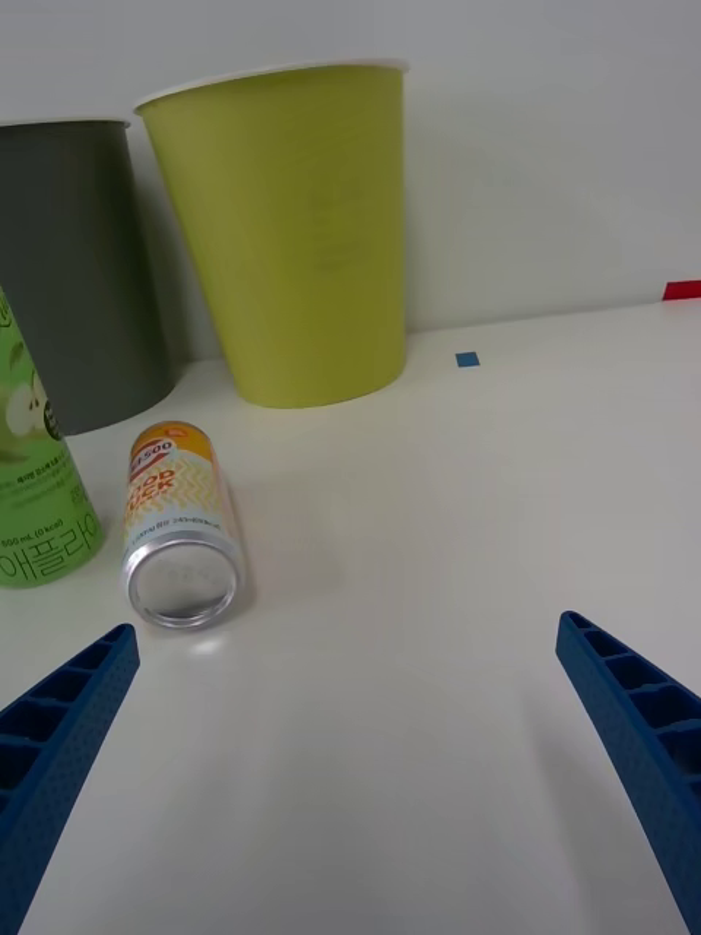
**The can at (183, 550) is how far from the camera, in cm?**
23.7 cm.

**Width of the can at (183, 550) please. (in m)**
0.049 m.

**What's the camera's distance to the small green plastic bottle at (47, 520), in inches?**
11.6 in.

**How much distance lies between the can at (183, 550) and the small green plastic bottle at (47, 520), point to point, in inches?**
4.1 in.

